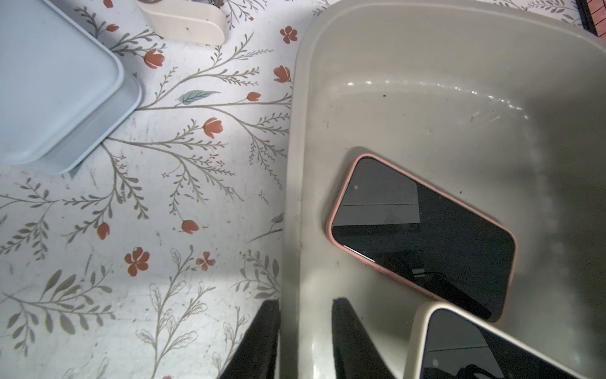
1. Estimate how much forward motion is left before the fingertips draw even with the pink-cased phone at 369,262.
about 0.051 m
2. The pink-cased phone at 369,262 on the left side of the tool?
nope
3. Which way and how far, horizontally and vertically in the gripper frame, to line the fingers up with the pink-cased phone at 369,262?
0.048 m right, then 0.025 m down
